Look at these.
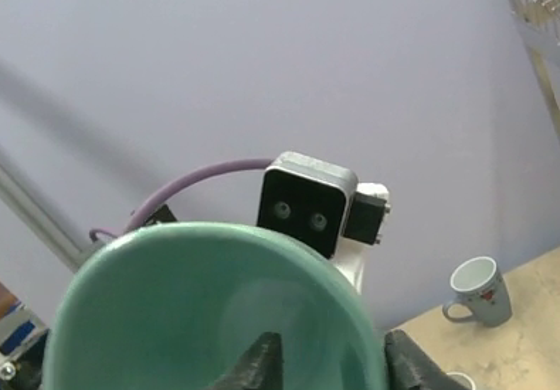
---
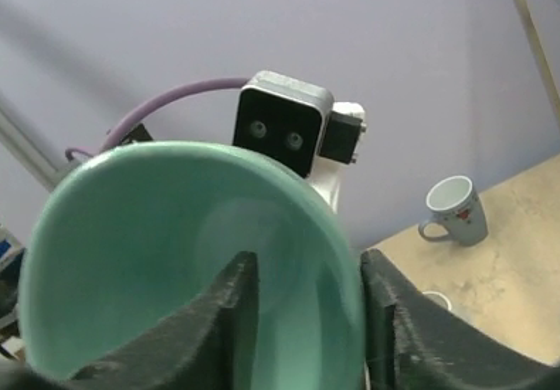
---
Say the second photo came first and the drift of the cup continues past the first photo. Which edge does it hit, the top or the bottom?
The bottom.
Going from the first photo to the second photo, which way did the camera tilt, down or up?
Down.
